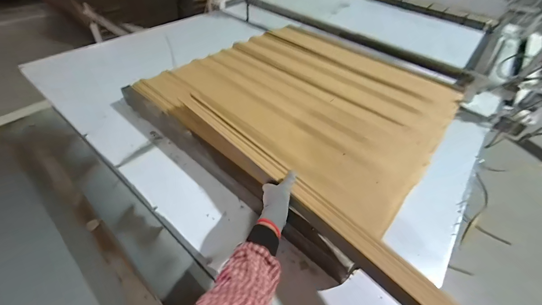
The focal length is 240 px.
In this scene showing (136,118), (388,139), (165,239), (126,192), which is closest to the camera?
(165,239)

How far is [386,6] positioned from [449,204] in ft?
6.019

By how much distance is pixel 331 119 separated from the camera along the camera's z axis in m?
0.866

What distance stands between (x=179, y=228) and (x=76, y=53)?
1035 millimetres

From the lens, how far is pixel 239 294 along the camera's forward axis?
0.327 metres

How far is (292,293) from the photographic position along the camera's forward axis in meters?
0.655

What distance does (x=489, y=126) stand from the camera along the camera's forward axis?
983mm

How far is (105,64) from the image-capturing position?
3.674 ft

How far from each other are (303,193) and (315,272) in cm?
21.7

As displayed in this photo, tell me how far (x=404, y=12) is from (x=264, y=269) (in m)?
2.187

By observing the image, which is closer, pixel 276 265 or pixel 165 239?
pixel 276 265

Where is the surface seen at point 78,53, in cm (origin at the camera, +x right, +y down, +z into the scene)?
(-88.3, -45.2, 112.1)

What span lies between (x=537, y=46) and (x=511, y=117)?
0.697 metres

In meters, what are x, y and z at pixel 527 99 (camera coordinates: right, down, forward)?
(0.960, -0.198, 0.915)

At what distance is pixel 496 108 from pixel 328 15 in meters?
1.293

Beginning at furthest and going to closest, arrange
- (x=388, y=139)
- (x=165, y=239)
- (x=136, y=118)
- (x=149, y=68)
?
(x=149, y=68)
(x=136, y=118)
(x=388, y=139)
(x=165, y=239)

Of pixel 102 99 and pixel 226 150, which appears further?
pixel 102 99

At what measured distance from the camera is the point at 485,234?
147.4 cm

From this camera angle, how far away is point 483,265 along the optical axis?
1.304 meters

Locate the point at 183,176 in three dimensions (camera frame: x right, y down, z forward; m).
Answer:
(-0.273, 0.076, 0.765)

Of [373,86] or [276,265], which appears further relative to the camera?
[373,86]

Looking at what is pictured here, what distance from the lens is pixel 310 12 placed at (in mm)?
1920

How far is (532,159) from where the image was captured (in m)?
1.797
